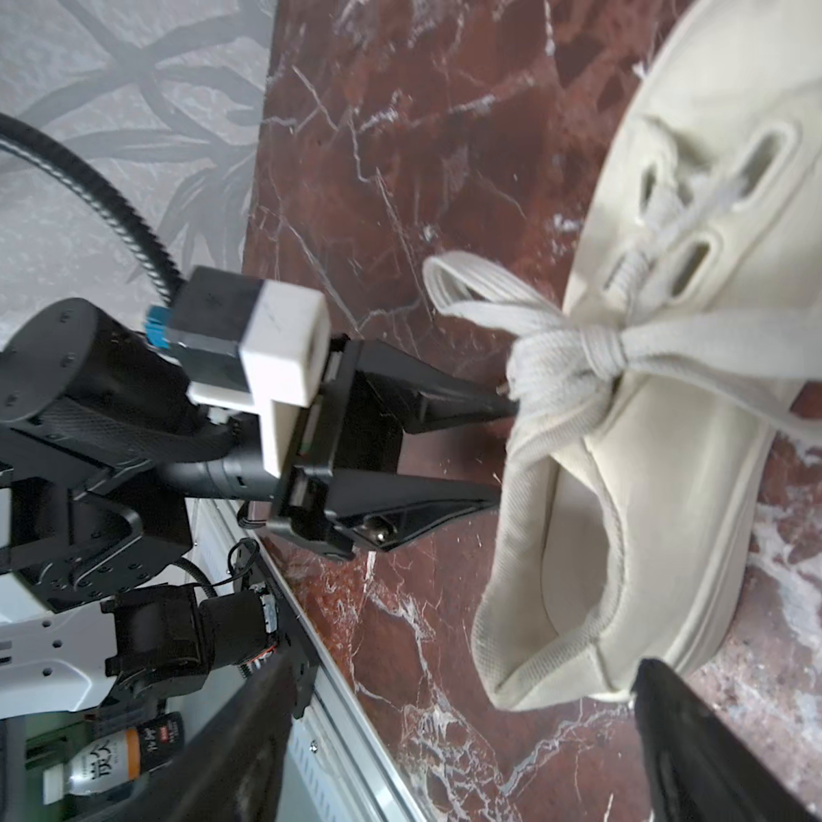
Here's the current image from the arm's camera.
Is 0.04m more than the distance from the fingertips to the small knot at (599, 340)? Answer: no
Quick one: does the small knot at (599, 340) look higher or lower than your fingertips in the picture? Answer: higher
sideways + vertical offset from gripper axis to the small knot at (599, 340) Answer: 0.044m to the right / 0.044m up
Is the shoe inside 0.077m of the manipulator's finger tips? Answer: no
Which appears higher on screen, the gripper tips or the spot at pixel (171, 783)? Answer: the gripper tips
